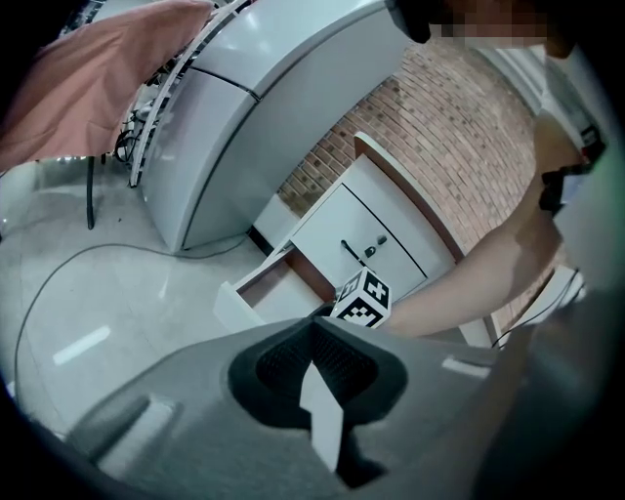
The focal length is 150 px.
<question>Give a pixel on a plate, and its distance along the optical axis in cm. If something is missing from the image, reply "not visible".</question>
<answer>not visible</answer>
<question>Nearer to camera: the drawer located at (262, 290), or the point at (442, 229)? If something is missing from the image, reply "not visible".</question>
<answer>point at (442, 229)</answer>
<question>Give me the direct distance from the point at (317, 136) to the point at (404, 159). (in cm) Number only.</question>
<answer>51.2</answer>
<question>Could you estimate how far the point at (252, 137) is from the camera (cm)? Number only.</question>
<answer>40.2</answer>
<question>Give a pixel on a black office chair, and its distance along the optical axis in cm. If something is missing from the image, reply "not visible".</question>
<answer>not visible</answer>
